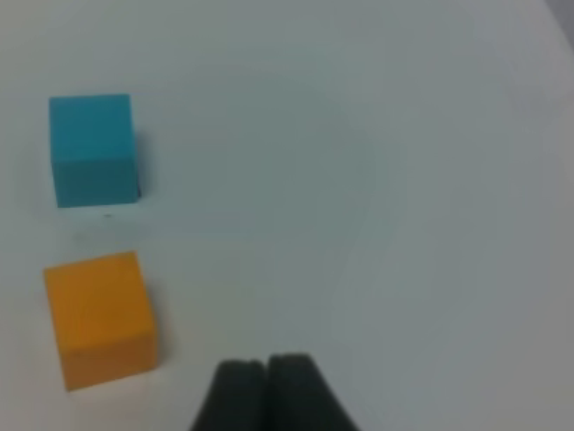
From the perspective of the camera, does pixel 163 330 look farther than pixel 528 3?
No

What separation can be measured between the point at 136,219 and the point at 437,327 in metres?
0.16

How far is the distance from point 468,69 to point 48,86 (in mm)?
254

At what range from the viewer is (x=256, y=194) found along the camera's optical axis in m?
0.46

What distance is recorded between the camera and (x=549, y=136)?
509 mm

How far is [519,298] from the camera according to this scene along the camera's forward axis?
1.437ft

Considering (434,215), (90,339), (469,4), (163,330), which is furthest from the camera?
(469,4)

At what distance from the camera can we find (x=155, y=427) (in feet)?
1.22

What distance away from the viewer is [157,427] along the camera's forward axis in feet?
1.22

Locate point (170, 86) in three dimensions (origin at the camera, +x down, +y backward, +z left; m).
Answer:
(-0.075, -0.493, 0.068)

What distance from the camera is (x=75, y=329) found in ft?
1.14

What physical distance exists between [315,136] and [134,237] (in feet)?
0.40

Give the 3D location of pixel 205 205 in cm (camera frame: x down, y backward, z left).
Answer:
(-0.5, -44.6, 4.3)

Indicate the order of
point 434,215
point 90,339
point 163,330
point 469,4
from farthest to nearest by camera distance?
point 469,4, point 434,215, point 163,330, point 90,339

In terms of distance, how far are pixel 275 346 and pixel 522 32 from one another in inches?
11.25

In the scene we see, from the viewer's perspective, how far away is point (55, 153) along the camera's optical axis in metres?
0.40

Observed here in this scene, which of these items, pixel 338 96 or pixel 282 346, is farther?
pixel 338 96

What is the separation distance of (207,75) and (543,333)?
9.19 inches

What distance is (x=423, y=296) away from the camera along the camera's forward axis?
1.413 ft

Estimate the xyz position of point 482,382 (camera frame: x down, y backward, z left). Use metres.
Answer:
(0.077, -0.407, -0.090)

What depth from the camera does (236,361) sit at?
39.5 cm

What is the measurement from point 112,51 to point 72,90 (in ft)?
0.13
